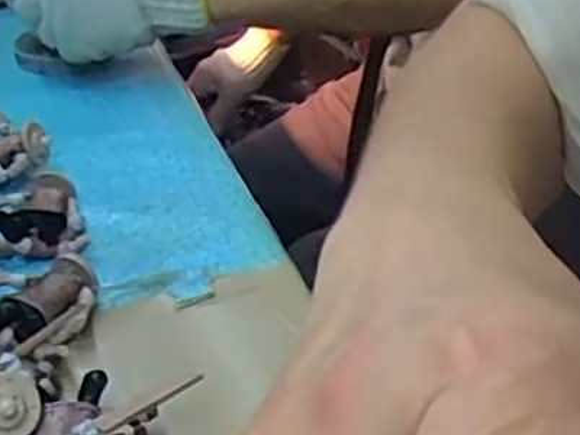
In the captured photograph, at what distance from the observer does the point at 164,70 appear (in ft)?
2.179

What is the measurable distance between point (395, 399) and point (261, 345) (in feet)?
0.892

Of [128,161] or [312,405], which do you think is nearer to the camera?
[312,405]

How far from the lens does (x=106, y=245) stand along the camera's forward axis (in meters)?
0.476

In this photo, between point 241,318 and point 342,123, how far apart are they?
518mm

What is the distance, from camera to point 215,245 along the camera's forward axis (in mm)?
472

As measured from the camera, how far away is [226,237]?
18.85 inches

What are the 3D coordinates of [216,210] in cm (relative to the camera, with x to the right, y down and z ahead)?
(-4.2, -0.4, 50.1)

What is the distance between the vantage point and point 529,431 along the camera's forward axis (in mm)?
122

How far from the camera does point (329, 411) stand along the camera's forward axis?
0.141 metres

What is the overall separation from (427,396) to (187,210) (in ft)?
1.252

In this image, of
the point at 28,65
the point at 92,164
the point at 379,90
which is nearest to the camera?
the point at 92,164

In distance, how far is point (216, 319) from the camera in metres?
0.417

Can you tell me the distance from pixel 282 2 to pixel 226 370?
0.304 m

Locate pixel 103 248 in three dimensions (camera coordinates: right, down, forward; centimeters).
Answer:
(-10.1, 1.7, 47.1)

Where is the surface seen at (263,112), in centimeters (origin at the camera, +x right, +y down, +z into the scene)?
(-3.8, -14.9, 125.1)

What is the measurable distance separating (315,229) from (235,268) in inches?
14.50

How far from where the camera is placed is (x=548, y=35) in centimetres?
30.6

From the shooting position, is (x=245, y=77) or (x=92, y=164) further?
(x=245, y=77)

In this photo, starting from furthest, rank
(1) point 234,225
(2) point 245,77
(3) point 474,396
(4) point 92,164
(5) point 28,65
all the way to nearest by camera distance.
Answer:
1. (2) point 245,77
2. (5) point 28,65
3. (4) point 92,164
4. (1) point 234,225
5. (3) point 474,396

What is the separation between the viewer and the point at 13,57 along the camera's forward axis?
70.3 centimetres

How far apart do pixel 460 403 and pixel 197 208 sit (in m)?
0.386

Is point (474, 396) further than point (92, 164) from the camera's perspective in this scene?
No
